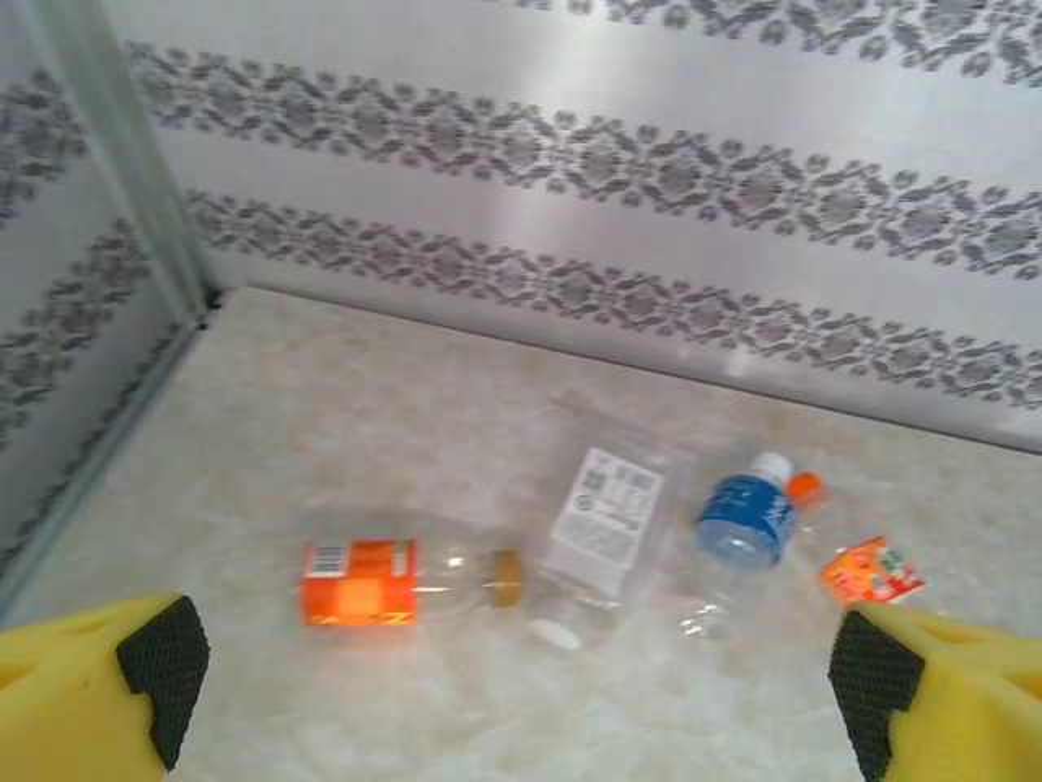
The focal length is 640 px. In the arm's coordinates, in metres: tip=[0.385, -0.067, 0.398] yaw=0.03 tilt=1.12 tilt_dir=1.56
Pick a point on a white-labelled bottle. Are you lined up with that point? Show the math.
White-labelled bottle: pixel (598, 520)
Going straight down, the gripper lands: below the picture
Error right in the picture ≈ 0.093 m
Error up in the picture ≈ 0.187 m
Picture right, in the arm's axes = (cos(yaw), sin(yaw)) = (cos(0.03), sin(0.03)) = (1.000, 0.030)
Picture up, in the arm's axes = (-sin(yaw), cos(yaw)) = (-0.030, 1.000)
Move = error right · picture right + error up · picture up = 0.093 · (1.000, 0.030) + 0.187 · (-0.030, 1.000) = (0.087, 0.190) m
Goal = tip + move = (0.385, -0.067) + (0.087, 0.190) = (0.472, 0.123) m
Length of the move = √(0.087² + 0.190²) = 0.209 m
Lined up (within 0.02 m)? 0.209 ≥ 0.02, so no
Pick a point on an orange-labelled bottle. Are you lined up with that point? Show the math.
Orange-labelled bottle: pixel (385, 584)
Going straight down, the gripper lands: below the picture
Error right in the picture ≈ -0.056 m
Error up in the picture ≈ 0.133 m
Picture right, in the arm's axes = (cos(yaw), sin(yaw)) = (cos(0.03), sin(0.03)) = (1.000, 0.030)
Picture up, in the arm's axes = (-sin(yaw), cos(yaw)) = (-0.030, 1.000)
Move = error right · picture right + error up · picture up = -0.056 · (1.000, 0.030) + 0.133 · (-0.030, 1.000) = (-0.060, 0.131) m
Goal = tip + move = (0.385, -0.067) + (-0.060, 0.131) = (0.325, 0.064) m
Length of the move = √((-0.060)² + 0.131²) = 0.144 m
Lined up (within 0.02 m)? 0.144 ≥ 0.02, so no
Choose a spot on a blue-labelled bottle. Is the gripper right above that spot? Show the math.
Blue-labelled bottle: pixel (741, 525)
Going straight down, the gripper lands: below the picture
Error right in the picture ≈ 0.196 m
Error up in the picture ≈ 0.181 m
Picture right, in the arm's axes = (cos(yaw), sin(yaw)) = (cos(0.03), sin(0.03)) = (1.000, 0.030)
Picture up, in the arm's axes = (-sin(yaw), cos(yaw)) = (-0.030, 1.000)
Move = error right · picture right + error up · picture up = 0.196 · (1.000, 0.030) + 0.181 · (-0.030, 1.000) = (0.191, 0.187) m
Goal = tip + move = (0.385, -0.067) + (0.191, 0.187) = (0.576, 0.120) m
Length of the move = √(0.191² + 0.187²) = 0.267 m
Lined up (within 0.02 m)? 0.267 ≥ 0.02, so no
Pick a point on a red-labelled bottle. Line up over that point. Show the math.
Red-labelled bottle: pixel (871, 574)
Going straight down, the gripper lands: below the picture
Error right in the picture ≈ 0.285 m
Error up in the picture ≈ 0.149 m
Picture right, in the arm's axes = (cos(yaw), sin(yaw)) = (cos(0.03), sin(0.03)) = (1.000, 0.030)
Picture up, in the arm's axes = (-sin(yaw), cos(yaw)) = (-0.030, 1.000)
Move = error right · picture right + error up · picture up = 0.285 · (1.000, 0.030) + 0.149 · (-0.030, 1.000) = (0.281, 0.158) m
Goal = tip + move = (0.385, -0.067) + (0.281, 0.158) = (0.666, 0.091) m
Length of the move = √(0.281² + 0.158²) = 0.322 m
Already lined up (within 0.02 m)? 0.322 ≥ 0.02, so no
